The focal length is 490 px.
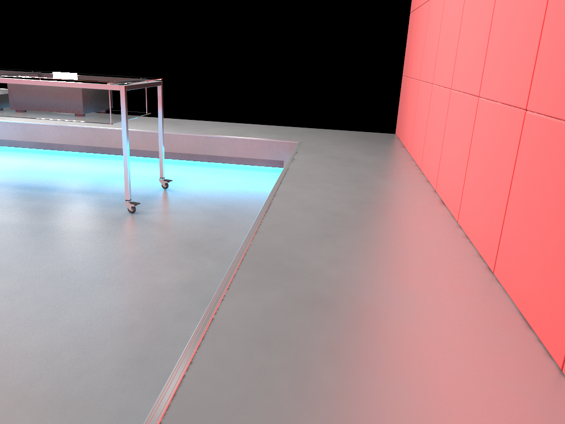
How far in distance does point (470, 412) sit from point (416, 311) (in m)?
0.37

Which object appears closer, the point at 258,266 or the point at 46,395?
the point at 46,395

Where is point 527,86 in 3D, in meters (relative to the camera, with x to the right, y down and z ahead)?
(0.69, -0.35, 1.37)

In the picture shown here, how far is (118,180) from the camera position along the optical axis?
3299 mm

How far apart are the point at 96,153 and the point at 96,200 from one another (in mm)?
1390

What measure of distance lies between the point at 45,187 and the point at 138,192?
582 millimetres

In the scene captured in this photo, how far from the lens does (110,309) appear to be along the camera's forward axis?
1.68 m

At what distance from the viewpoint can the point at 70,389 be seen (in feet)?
4.20

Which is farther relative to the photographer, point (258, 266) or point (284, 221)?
point (284, 221)

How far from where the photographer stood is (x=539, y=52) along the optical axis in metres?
1.31

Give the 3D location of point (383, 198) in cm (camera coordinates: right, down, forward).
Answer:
(47, -6, 229)

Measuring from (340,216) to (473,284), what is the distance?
0.67 m

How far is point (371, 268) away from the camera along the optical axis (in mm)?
1509

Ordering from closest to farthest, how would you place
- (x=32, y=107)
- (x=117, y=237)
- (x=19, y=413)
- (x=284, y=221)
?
(x=19, y=413)
(x=284, y=221)
(x=117, y=237)
(x=32, y=107)

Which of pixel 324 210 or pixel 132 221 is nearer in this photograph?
pixel 324 210

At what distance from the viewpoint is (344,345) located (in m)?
1.09

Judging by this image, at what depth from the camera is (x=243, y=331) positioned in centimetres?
113

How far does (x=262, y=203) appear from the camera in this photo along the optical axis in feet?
9.73

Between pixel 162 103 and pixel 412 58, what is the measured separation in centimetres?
190

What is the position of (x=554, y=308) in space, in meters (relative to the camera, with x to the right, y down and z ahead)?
(0.61, 0.22, 1.10)

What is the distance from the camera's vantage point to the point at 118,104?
15.0ft

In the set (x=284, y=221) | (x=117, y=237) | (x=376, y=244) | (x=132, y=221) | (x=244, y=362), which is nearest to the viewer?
(x=244, y=362)

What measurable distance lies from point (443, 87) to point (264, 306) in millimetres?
1746
